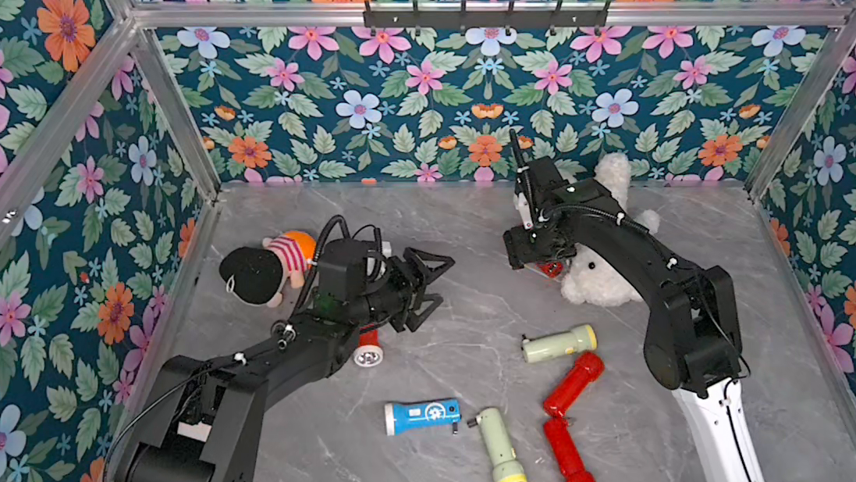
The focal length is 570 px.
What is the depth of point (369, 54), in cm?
102.0
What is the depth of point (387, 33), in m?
0.996
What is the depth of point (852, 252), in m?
0.980
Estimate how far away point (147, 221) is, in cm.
104.0
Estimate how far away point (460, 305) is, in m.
1.040
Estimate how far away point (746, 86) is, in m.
1.079
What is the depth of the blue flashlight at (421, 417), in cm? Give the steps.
Actual size ~ 11.9 cm
Edges: (382, 417), (460, 417)
Size in the image = 460 - 382 = 78 px
Depth = focal length * actual size / size in the image = 570 * 11.9 / 78 = 87.0 cm
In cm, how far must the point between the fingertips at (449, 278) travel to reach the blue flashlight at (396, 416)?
22.3
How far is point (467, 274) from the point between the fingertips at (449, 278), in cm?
19.6
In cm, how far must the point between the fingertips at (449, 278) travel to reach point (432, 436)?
24.6
